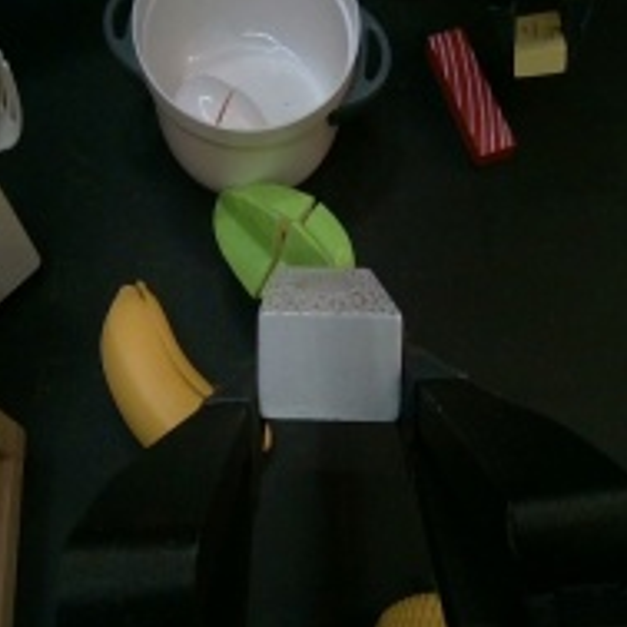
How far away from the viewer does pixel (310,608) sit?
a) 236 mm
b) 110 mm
a)
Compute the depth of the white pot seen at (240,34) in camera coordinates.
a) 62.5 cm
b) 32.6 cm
b)
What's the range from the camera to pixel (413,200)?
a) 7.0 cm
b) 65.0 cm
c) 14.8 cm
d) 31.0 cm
d)
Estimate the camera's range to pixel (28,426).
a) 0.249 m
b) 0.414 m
a)
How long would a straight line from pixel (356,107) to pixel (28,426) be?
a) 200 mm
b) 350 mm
a)
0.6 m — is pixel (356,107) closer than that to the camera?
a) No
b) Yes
b)
